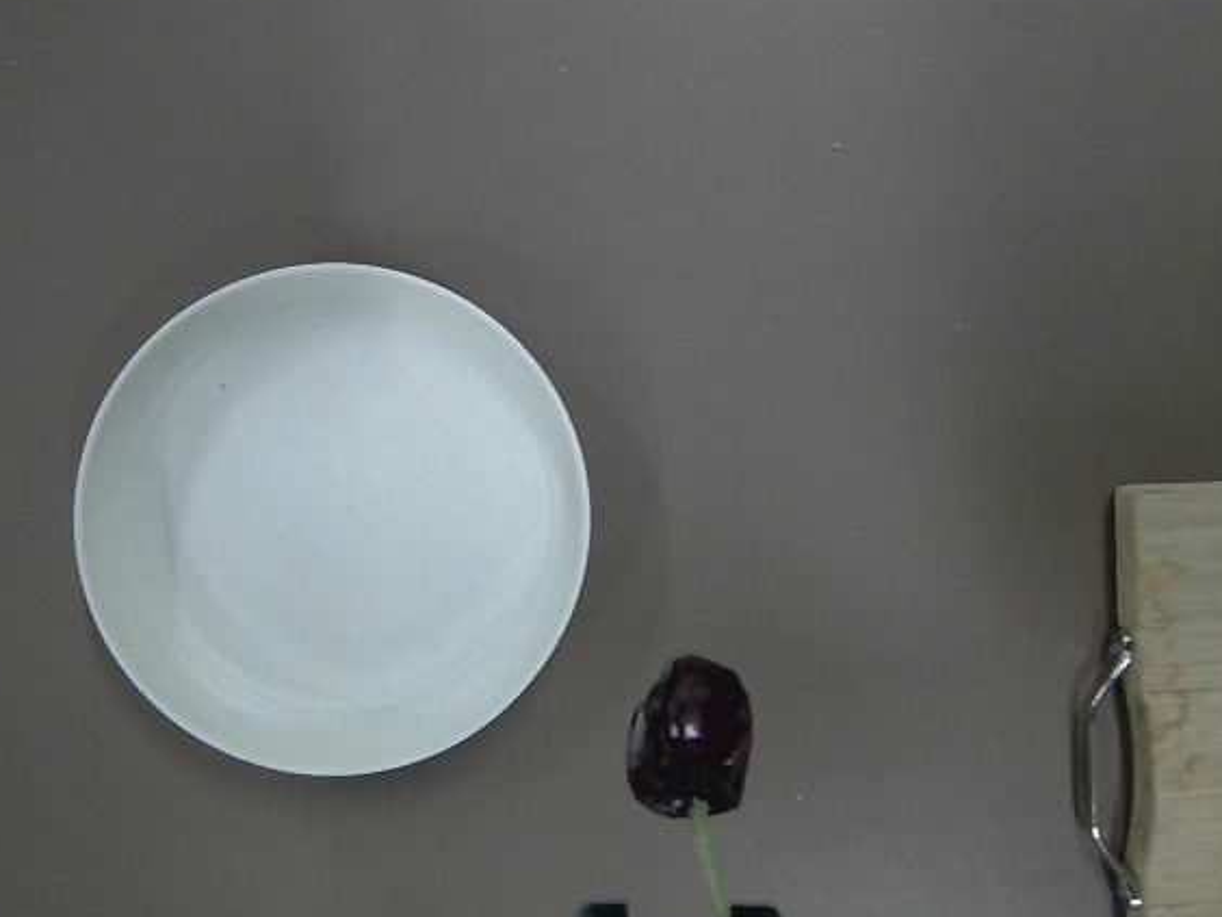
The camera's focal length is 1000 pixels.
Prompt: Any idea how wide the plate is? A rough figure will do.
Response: Width-wise, the plate comes in at 0.20 meters.

